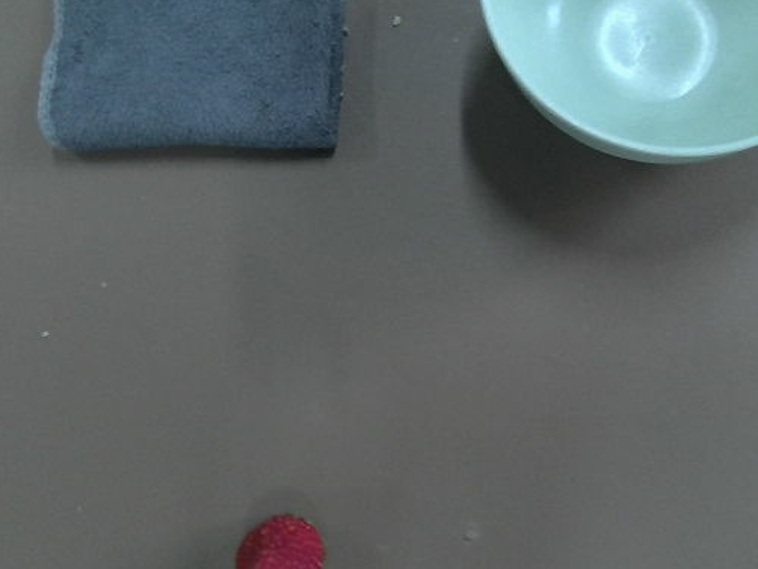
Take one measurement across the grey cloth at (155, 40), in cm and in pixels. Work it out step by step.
Actual size ≈ 12.2 cm
Opposite edges: (53, 40), (342, 40)
Apparent size = 342 - 53 = 289 px
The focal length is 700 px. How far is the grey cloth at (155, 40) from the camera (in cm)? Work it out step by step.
Depth = focal length * actual size / apparent size = 700 * 12.2 / 289 = 29.6 cm
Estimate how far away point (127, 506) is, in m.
0.28
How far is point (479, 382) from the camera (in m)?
0.28
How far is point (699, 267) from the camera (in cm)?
27.5
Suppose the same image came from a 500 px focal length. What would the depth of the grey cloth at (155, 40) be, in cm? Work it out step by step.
Depth = focal length * actual size / apparent size = 500 * 12.2 / 289 = 21.1 cm
